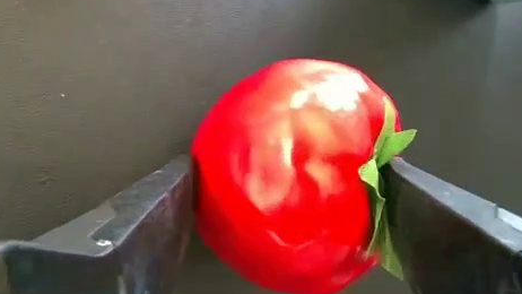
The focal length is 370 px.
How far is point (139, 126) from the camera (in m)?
0.121
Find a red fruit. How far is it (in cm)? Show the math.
Pixel: (289, 131)
Opposite edges: (199, 167), (363, 182)
Apparent size = √((363 − 199)² + (182 − 167)²) = 165 px
Real size ≈ 4.2 cm
Depth = focal length × real size / apparent size = 370 × 4.2 / 165 = 9.4 cm
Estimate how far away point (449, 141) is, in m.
0.212
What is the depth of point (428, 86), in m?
0.210
